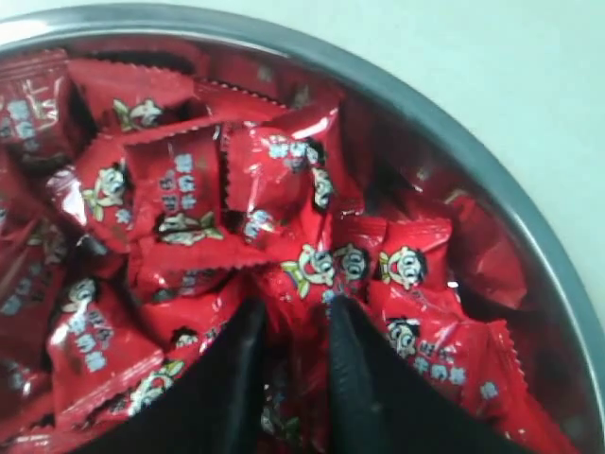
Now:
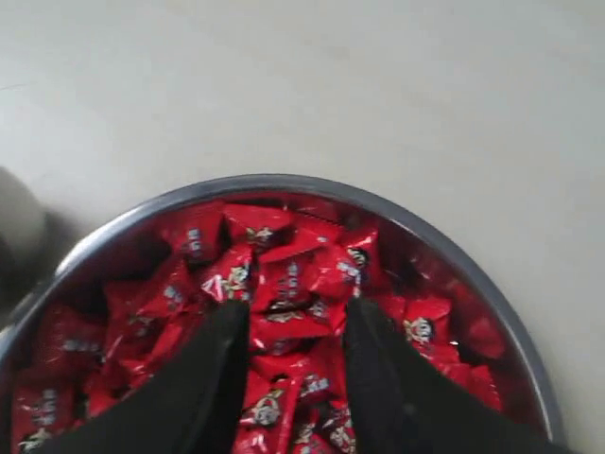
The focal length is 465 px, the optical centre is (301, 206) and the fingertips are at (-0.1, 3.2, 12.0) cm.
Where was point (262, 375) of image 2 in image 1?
[153, 334]
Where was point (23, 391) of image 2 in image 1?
out of view
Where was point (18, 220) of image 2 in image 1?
out of view
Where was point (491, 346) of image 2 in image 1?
[511, 291]
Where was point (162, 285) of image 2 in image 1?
out of view
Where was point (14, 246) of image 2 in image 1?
out of view
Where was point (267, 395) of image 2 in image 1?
[159, 372]
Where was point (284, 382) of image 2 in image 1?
[188, 343]
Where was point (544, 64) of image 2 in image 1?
out of view
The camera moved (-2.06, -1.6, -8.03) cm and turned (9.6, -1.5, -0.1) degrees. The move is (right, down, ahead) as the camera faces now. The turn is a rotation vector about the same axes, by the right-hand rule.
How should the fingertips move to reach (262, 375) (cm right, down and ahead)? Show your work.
In image 1: (153, 334)
Lens distortion: small
Corrected for the turn = (153, 334) rotated by (-9.6, 1.5, 0.1) degrees = (157, 421)
Parallax in x = 157 − 262 = -105 px
Pixels from centre = 157 − 301 = -144 px
Depth = (focal length × move right − pixels from centre × move ahead) ÷ parallax = (465 × (-2.06) − (-144) × (-8.03)) ÷ (-105) = (-957.9 − 1156.32) ÷ (-105) = -2114.22 ÷ (-105) = 20.1 cm
Right of the camera = (x − centre x) × depth ÷ focal length = (262 − 301) × 20.1 ÷ 465 = -1.7 cm
Down from the camera = (y − centre y) × depth ÷ focal length = (375 − 206) × 20.1 ÷ 465 = 7.3 cm
Offset = (right, down, depth) − fingertips = (-1.7, 7.3, 20.1) − (-0.1, 3.2, 12.0) = (-1.6, 4.1, 8.1) cm
Would closing now pinch that exact spot? no
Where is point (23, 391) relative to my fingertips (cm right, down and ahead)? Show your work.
In image 1: out of view, so can't triangulate
Depth by eye ≈ 17.9 cm
Right of the camera ≈ -10.6 cm
Down from the camera ≈ 7.0 cm
Offset = (right, down, depth) − fingertips = (-10.6, 7.0, 17.9) − (-0.1, 3.2, 12.0) = (-10.5, 3.8, 5.9) cm
Would closing now pinch that exact spot? no
